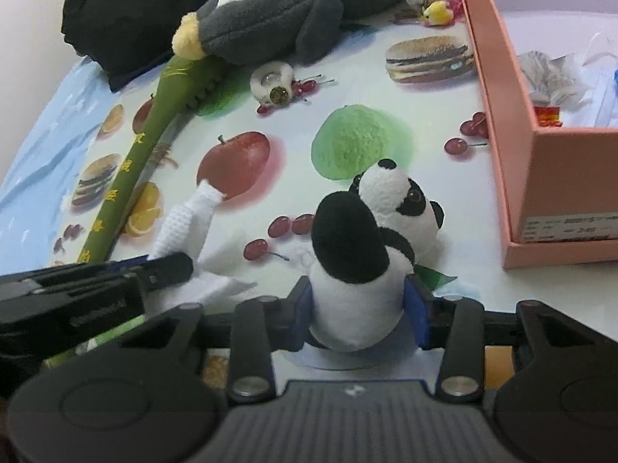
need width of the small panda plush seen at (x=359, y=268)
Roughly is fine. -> 40 mm
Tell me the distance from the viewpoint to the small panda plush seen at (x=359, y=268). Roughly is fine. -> 124 mm
